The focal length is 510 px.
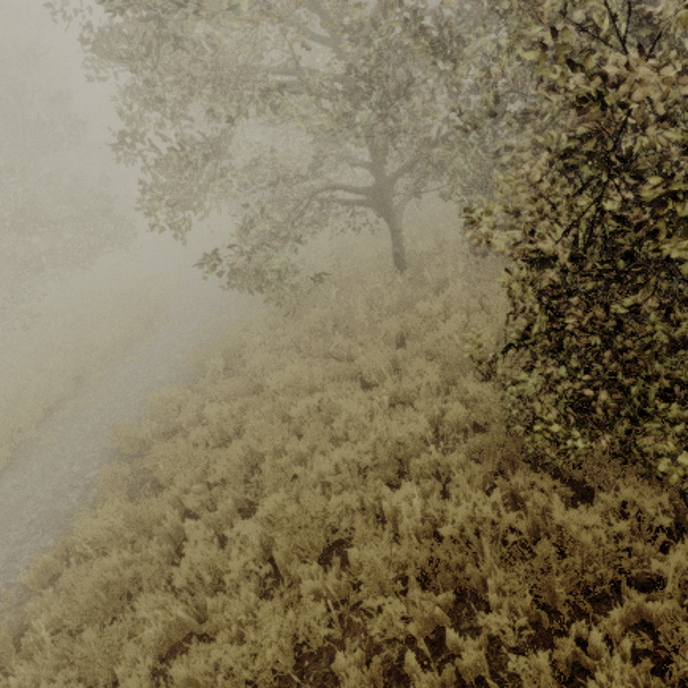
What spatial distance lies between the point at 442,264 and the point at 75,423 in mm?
8693

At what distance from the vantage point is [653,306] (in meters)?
3.91

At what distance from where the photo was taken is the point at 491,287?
31.1 ft

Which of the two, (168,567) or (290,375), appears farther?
(290,375)

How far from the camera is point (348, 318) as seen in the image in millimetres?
10409

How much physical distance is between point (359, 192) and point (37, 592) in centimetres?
875

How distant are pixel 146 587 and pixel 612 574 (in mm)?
4491

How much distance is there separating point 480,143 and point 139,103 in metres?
6.82

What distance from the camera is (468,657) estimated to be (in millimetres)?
3913

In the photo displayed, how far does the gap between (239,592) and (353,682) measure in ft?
5.07

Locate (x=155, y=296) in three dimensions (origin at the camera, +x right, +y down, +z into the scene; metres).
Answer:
(-6.79, -1.74, 18.26)

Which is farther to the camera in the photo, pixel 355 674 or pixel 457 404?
pixel 457 404

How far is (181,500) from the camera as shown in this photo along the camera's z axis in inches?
273

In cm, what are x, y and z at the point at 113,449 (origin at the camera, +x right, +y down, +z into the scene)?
(-417, 190, 925)

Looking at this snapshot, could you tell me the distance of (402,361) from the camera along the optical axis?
839 centimetres

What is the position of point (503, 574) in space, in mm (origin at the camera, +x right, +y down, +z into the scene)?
(1351, 1941, 4343)

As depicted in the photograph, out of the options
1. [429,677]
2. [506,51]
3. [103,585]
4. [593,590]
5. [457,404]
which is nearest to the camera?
[506,51]

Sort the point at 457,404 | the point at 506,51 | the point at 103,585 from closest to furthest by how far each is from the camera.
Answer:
1. the point at 506,51
2. the point at 103,585
3. the point at 457,404

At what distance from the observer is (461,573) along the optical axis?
450 centimetres

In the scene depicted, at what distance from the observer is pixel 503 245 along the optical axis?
11.6ft

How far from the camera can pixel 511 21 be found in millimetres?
4905

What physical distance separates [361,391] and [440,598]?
142 inches

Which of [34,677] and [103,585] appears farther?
[103,585]
